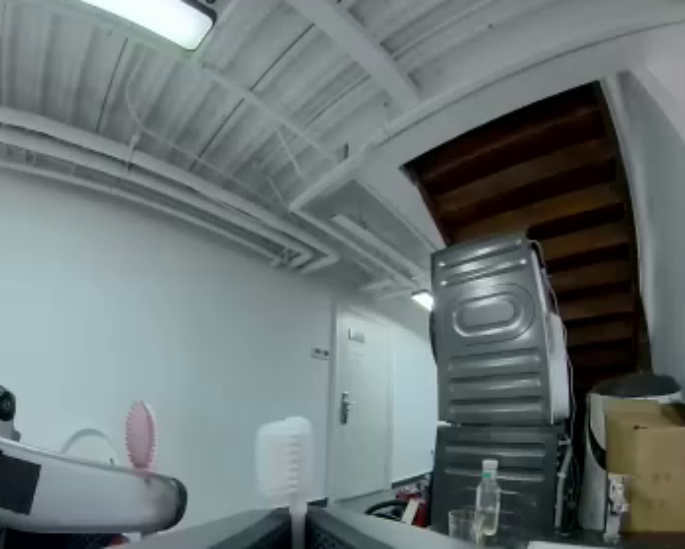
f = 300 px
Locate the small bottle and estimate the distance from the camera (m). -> (487, 492), 0.64 metres
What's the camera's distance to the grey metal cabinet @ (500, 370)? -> approx. 1.13 metres
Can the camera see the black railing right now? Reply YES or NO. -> NO
